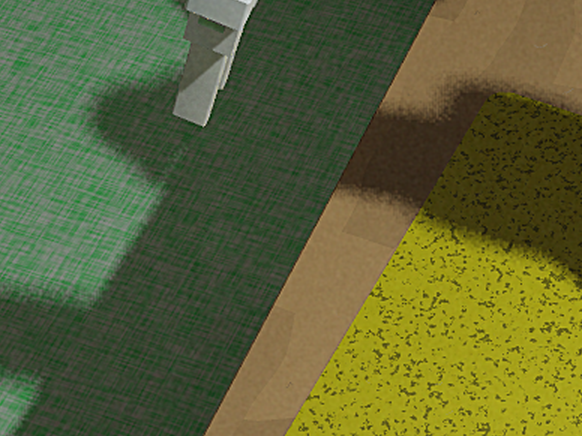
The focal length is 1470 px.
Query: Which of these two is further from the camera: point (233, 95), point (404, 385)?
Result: point (233, 95)
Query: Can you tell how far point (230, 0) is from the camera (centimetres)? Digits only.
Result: 79.0
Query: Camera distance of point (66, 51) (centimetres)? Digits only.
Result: 214.9
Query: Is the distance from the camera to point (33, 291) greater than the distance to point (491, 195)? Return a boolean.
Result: True
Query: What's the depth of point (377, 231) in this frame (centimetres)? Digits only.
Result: 106.9
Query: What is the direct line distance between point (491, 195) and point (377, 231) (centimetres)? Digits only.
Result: 9.1
